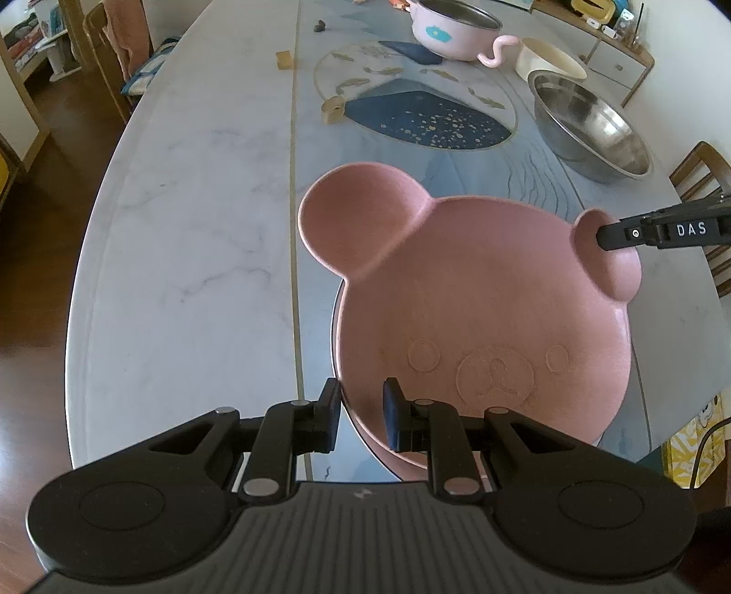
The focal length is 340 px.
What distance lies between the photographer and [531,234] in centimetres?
18.2

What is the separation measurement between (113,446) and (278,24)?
0.576 m

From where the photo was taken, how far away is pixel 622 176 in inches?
10.62

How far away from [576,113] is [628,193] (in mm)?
133

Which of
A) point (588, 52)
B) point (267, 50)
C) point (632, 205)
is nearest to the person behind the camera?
point (632, 205)

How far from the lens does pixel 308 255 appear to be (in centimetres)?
24.2

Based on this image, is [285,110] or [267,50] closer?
[285,110]

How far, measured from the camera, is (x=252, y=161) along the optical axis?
27.1cm

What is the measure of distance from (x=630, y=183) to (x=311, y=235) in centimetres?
45.3

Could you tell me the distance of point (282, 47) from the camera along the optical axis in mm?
356

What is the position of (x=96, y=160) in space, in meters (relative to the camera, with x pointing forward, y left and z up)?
(1.171, 1.277, 0.697)

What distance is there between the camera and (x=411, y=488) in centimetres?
6.0

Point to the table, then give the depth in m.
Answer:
(192, 237), 0.238 m

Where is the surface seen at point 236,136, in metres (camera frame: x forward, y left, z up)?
(0.282, 0.118, 0.160)

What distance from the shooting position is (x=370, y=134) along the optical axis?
0.298m

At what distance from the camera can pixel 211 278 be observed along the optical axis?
0.228 metres

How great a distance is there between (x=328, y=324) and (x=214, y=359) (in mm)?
80

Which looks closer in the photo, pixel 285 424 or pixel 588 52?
pixel 285 424
